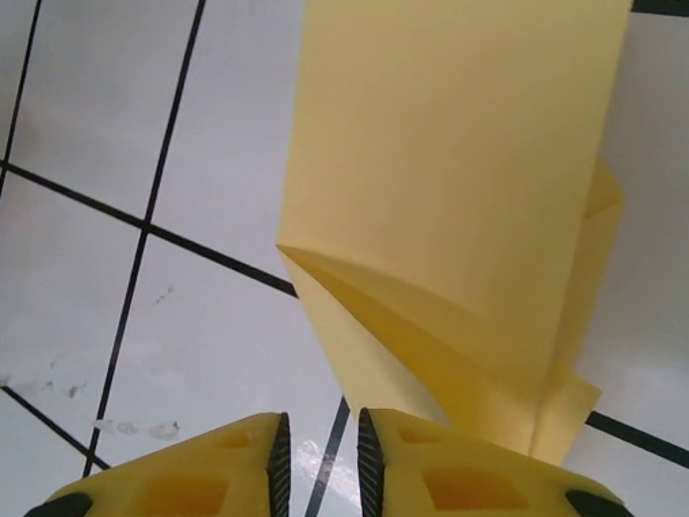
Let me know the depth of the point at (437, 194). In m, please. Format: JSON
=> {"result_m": 0.152}
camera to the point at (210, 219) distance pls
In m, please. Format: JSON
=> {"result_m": 0.190}
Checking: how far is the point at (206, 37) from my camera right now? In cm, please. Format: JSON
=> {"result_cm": 19.0}
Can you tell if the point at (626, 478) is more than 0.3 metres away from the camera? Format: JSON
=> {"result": false}
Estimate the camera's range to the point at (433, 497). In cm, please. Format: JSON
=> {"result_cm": 7.2}
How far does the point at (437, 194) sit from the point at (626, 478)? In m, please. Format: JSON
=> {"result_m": 0.085}
